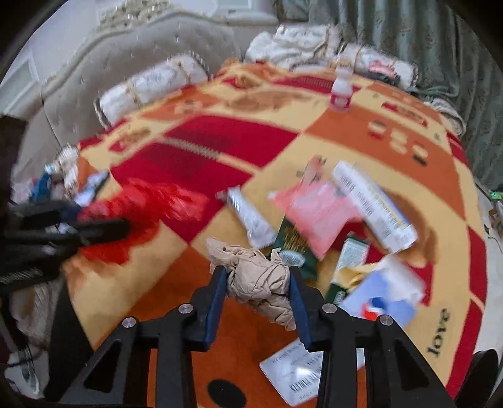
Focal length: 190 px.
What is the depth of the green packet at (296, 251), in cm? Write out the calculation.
Real size ≈ 5.5 cm
Edges: (278, 231), (317, 275)
Size in pixels = √((317 − 278)² + (275 − 231)²) = 59 px
Depth = focal length × real size / size in pixels = 190 × 5.5 / 59 = 17.7 cm
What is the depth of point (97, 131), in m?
0.60
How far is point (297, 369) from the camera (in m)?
0.10
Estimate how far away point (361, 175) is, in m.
0.20
